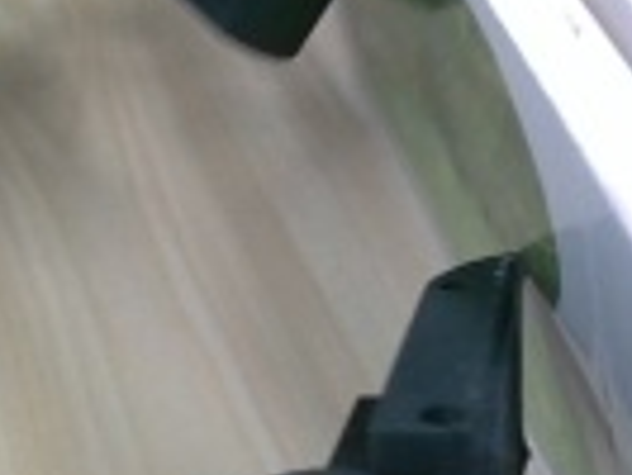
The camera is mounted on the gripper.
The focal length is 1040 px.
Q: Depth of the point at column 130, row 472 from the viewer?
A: 8.4 in
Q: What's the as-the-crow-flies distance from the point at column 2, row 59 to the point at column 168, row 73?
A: 2.1 in
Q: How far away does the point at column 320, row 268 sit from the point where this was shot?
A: 9.2 in
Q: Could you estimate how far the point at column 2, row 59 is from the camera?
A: 12.6 in
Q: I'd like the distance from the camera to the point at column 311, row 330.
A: 8.8 in
